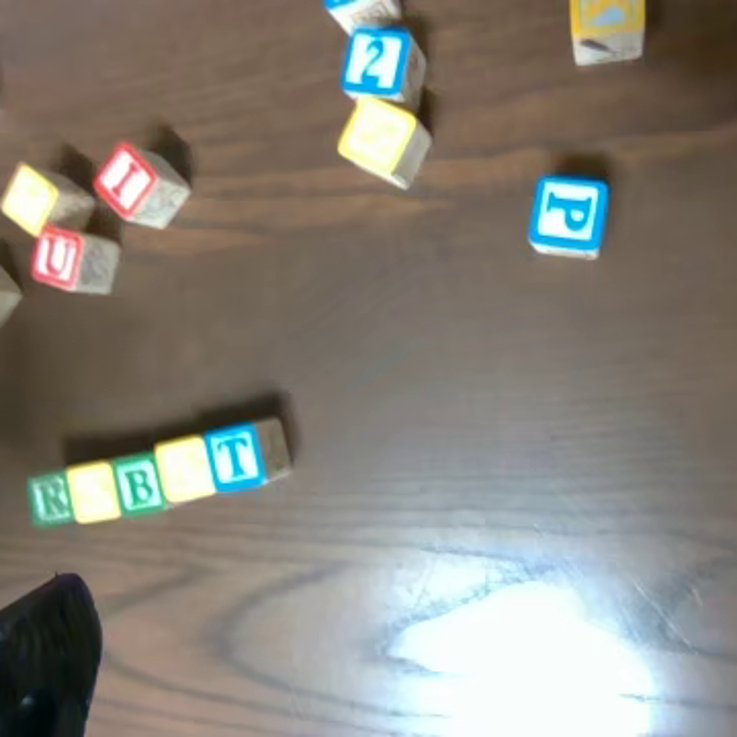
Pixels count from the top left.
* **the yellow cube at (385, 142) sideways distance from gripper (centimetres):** 1.5 to the left
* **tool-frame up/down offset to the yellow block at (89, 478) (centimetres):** 13.5 down
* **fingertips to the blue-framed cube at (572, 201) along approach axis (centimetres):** 21.8
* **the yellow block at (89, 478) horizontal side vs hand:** left
